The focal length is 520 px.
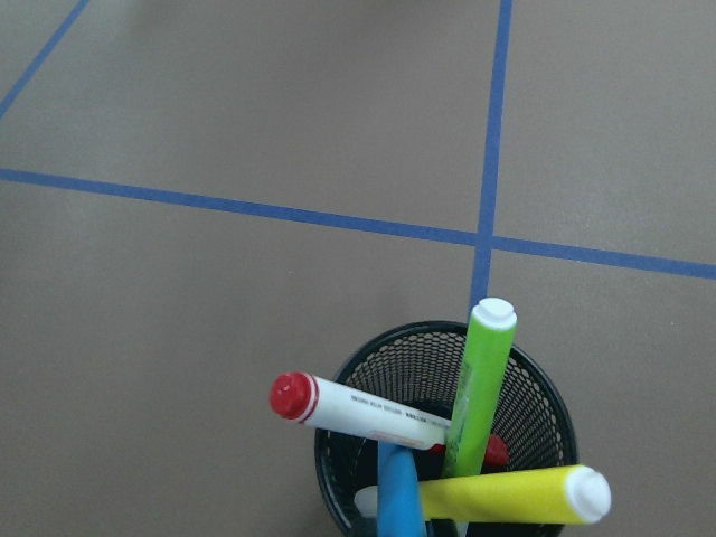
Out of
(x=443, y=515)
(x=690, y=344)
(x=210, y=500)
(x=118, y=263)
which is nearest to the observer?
(x=443, y=515)

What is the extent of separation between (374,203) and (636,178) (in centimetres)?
18.6

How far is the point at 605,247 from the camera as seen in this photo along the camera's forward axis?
339 mm

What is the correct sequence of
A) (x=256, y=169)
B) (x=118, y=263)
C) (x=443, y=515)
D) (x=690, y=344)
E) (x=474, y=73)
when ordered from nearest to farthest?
(x=443, y=515) → (x=690, y=344) → (x=118, y=263) → (x=256, y=169) → (x=474, y=73)

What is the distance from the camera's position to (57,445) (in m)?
0.30

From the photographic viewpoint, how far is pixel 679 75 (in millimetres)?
413

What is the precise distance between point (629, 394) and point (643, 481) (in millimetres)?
46

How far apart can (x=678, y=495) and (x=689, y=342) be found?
8.8 centimetres

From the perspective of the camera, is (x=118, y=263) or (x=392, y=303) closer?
(x=392, y=303)

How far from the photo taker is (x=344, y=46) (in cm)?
46.4

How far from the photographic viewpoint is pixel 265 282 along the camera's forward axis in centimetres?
34.5

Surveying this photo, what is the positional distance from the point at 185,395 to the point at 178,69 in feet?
1.00

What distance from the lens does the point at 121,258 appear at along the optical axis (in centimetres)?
36.4

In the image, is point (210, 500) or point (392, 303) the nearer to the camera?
point (210, 500)

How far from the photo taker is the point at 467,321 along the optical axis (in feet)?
1.05

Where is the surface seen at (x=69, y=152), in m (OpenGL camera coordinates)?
(-0.236, 0.093, -0.422)

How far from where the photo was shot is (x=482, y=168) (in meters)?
0.38

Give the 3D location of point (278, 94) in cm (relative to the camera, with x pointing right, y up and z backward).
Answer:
(-6.8, 14.6, -43.9)

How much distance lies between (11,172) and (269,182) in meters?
0.21

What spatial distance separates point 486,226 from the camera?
35.4 centimetres

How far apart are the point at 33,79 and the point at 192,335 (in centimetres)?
32.3

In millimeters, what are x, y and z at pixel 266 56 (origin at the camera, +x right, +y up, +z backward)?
(-83, 190, -466)

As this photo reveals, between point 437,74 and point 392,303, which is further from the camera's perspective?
point 437,74
